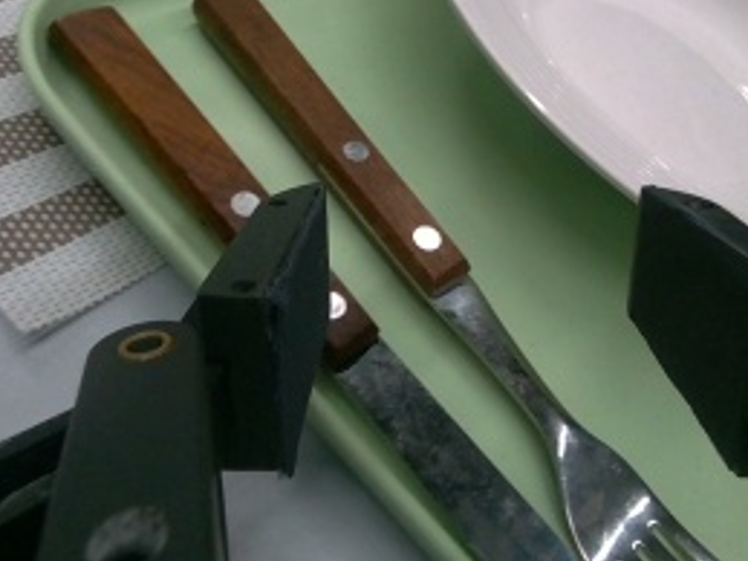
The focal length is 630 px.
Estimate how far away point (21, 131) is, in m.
0.135
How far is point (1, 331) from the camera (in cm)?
11.2
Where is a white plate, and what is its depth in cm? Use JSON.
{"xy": [732, 82], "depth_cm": 24.0}
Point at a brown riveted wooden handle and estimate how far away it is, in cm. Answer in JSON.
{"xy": [241, 30], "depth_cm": 15.7}
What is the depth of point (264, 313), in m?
0.065
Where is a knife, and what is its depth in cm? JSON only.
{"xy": [509, 536], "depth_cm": 11.7}
